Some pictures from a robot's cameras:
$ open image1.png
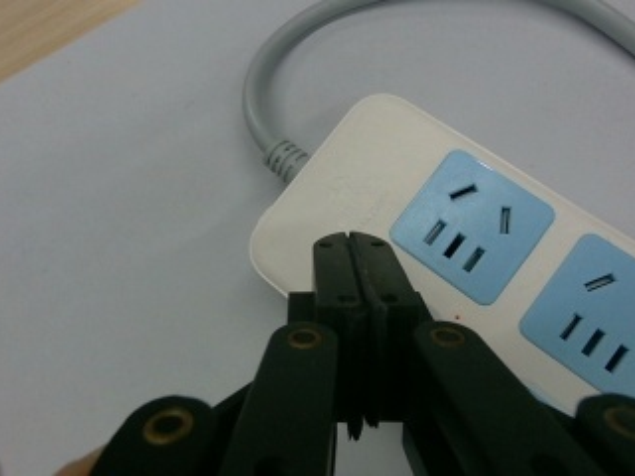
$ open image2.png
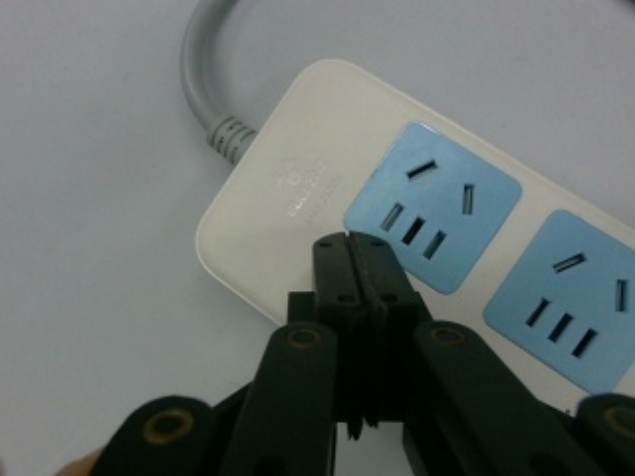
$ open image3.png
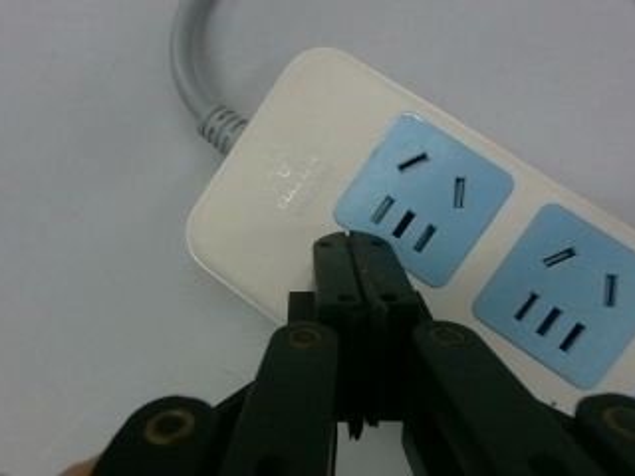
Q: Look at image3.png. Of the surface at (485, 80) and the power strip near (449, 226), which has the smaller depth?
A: power strip near (449, 226)
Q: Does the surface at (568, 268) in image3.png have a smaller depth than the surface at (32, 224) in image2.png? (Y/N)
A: Y.
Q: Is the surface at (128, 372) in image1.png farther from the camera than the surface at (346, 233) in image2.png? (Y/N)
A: Y.
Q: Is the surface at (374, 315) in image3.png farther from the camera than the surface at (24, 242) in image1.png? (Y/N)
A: N.
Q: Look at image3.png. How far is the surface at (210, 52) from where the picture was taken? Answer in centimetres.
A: 14.9
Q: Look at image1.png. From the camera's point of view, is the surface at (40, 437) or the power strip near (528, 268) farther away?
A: surface at (40, 437)
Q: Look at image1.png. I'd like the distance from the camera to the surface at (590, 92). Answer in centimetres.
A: 15.4
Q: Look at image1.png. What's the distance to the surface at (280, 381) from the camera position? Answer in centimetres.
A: 6.0
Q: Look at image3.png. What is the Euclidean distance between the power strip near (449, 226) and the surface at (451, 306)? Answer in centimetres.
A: 2.0
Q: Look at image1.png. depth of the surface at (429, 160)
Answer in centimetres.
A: 12.6
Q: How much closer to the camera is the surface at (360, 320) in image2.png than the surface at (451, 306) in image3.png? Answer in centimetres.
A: 3.2
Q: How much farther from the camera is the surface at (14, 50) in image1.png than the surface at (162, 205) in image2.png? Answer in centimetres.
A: 7.2
